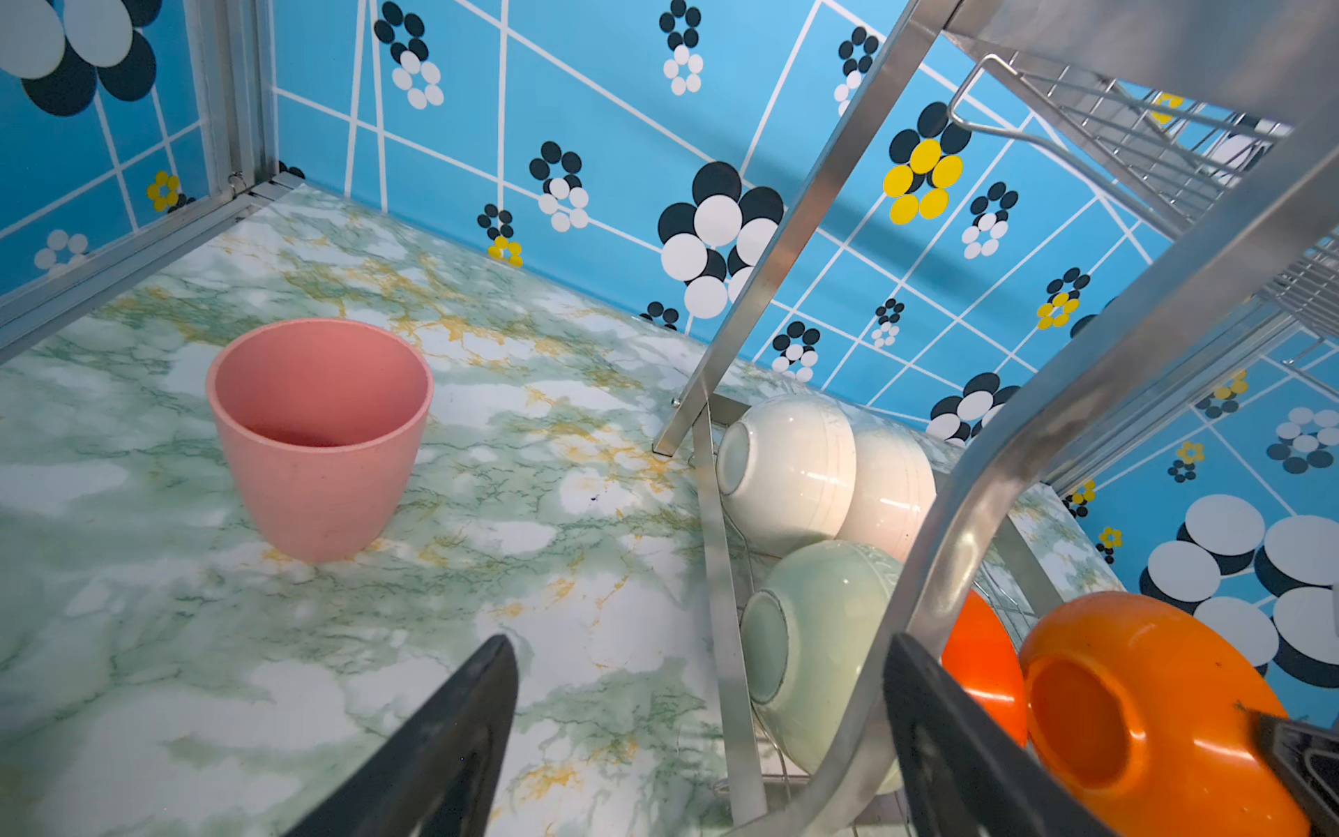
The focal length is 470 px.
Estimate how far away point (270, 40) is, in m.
0.417
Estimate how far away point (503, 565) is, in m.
0.299
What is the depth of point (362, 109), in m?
0.455
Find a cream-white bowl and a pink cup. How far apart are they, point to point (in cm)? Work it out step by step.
Cream-white bowl: at (788, 448), depth ≈ 31.5 cm
Pink cup: at (318, 390), depth ≈ 24.6 cm
Offset in the image plane ≈ 26.5 cm
Depth offset = 31.5 - 24.6 = 6.9 cm
Distance = √(offset in the image plane² + depth offset²) = √(26.5² + 6.9²) = 27.4 cm
